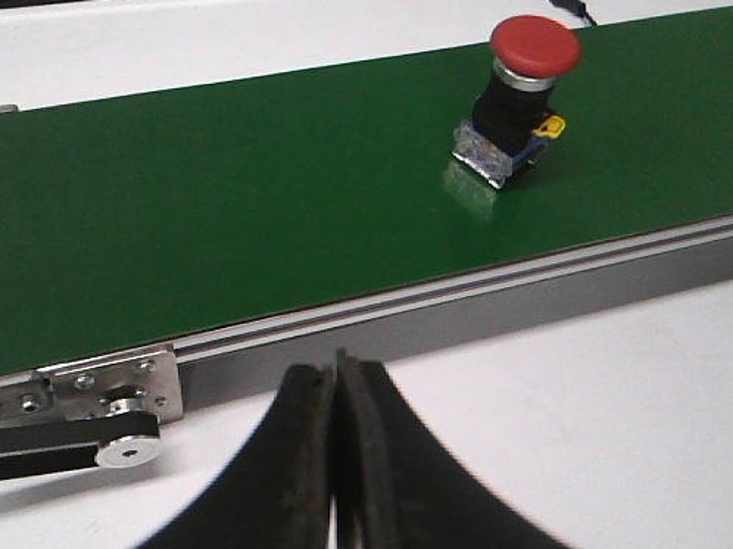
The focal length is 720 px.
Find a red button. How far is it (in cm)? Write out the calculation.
Location: (533, 46)
Endpoints: (493, 46), (579, 46)
Size in the image = 579 - 493 = 86 px
Physical size: about 3.5 cm
Depth = focal length * physical size / size in the image = 720 * 3.5 / 86 = 29.3 cm
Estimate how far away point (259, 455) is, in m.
0.088
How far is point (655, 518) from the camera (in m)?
0.334
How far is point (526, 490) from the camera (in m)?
0.338
